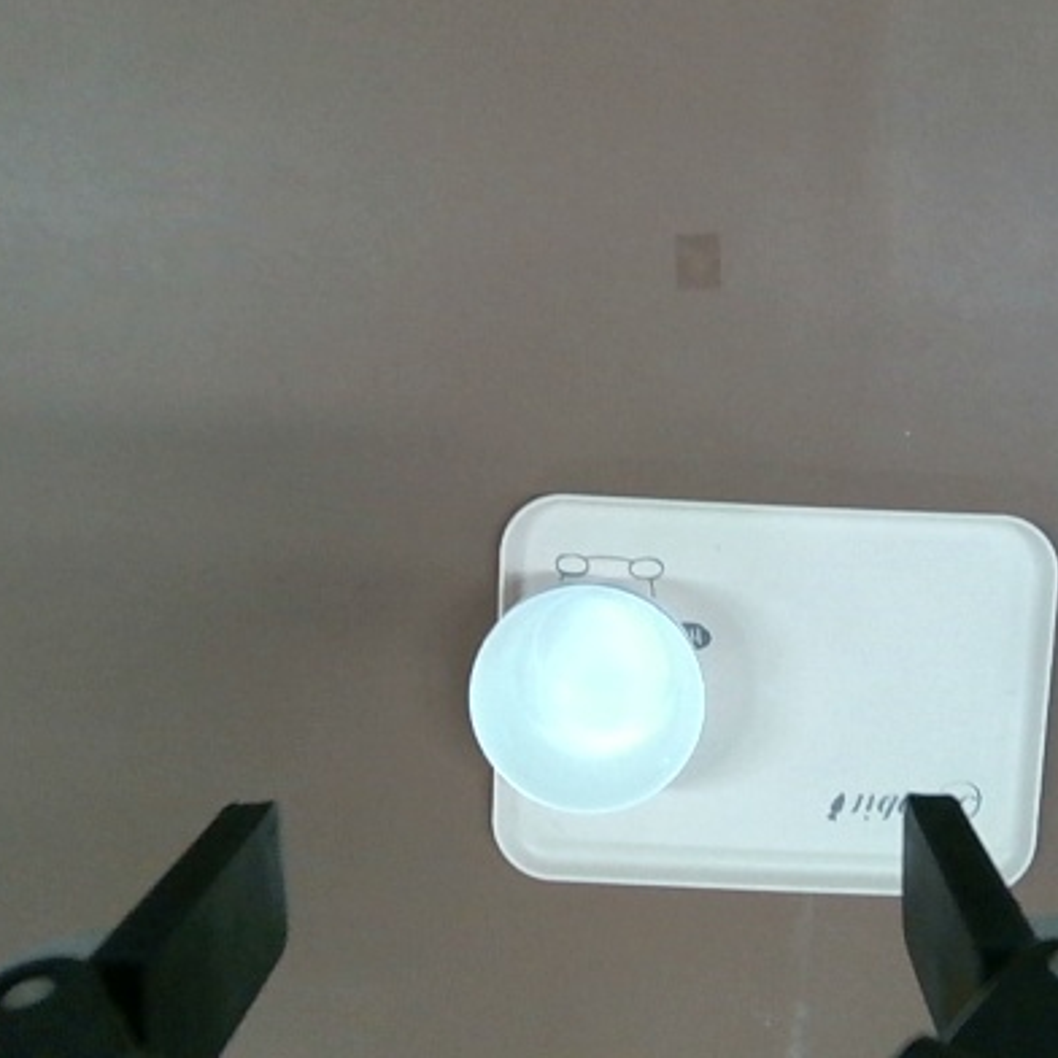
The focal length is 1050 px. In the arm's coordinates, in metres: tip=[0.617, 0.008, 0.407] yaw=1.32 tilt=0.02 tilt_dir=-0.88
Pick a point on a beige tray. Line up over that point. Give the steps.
Beige tray: pixel (873, 654)
Going straight down, the gripper lands at: (657, 454)
Offset right in the image ≈ 0.119 m
Offset up in the image ≈ -0.114 m
Image right, in the arm's axes = (cos(yaw), sin(yaw)) = (cos(1.32), sin(1.32)) = (0.248, 0.969)
Image up, in the arm's axes = (-sin(yaw), cos(yaw)) = (-0.969, 0.248)
Move = offset right × image right + offset up × image up = 0.119 × (0.248, 0.969) + (-0.114) × (-0.969, 0.248) = (0.140, 0.087) m
New position = tip + move = (0.617, 0.008) + (0.140, 0.087) = (0.757, 0.095) m
Length of the move = √(0.140² + 0.087²) = 0.165 m
Already lined up (within 0.02 m)? 0.165 ≥ 0.02, so no
